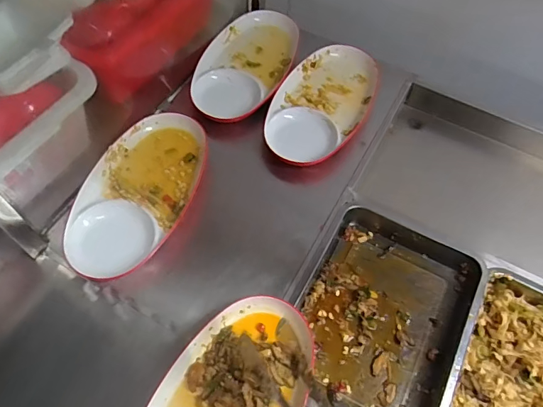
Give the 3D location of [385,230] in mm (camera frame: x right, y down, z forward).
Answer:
(206, 50, 764)

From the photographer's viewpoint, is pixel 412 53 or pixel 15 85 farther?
pixel 412 53

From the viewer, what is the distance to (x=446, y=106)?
1.036m

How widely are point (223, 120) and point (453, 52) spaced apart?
1.163 m

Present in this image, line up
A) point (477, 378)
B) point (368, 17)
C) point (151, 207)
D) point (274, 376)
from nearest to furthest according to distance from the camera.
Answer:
point (274, 376) → point (477, 378) → point (151, 207) → point (368, 17)

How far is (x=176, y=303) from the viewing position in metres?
0.636

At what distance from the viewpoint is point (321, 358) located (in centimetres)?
64.3

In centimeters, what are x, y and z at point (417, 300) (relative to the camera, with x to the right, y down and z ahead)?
(24.7, 16.5, 71.1)

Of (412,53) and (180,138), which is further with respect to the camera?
(412,53)

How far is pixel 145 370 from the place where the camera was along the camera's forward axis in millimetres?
588

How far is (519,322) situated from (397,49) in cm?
115.2

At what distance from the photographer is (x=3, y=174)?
1.987 feet

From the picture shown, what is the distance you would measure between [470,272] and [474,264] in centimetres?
1.6

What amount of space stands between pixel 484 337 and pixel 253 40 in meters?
0.766

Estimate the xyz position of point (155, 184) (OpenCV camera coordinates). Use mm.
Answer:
(-208, -34, 750)

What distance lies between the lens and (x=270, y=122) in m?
0.827

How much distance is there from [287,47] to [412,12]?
70.7cm

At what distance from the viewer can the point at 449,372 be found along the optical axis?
0.603 meters

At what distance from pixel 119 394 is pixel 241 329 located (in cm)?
19.2

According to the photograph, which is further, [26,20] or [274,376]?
[26,20]

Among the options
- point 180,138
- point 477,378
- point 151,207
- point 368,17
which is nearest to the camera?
point 477,378

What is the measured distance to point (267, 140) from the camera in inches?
32.24

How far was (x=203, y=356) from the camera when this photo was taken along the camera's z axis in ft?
1.908
